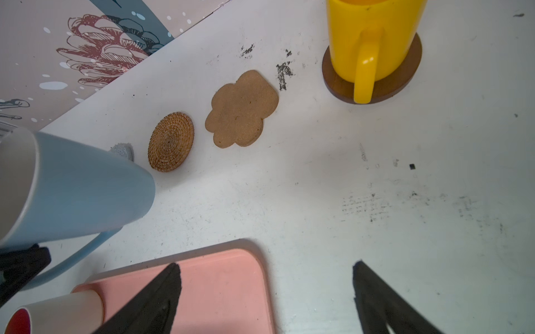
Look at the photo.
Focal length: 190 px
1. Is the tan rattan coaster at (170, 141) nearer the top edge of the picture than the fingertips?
Yes
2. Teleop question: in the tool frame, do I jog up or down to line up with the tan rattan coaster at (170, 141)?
Down
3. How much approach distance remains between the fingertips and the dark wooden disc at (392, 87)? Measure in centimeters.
16.7 centimeters
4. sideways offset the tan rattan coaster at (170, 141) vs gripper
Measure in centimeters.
Left by 17.6 centimeters
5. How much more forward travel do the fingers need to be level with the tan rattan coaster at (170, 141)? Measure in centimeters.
25.8 centimeters
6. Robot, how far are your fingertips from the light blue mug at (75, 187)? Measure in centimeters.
16.4 centimeters
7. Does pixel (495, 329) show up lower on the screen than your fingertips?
Yes
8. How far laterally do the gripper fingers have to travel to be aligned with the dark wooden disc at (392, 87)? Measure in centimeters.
Right by 14.2 centimeters
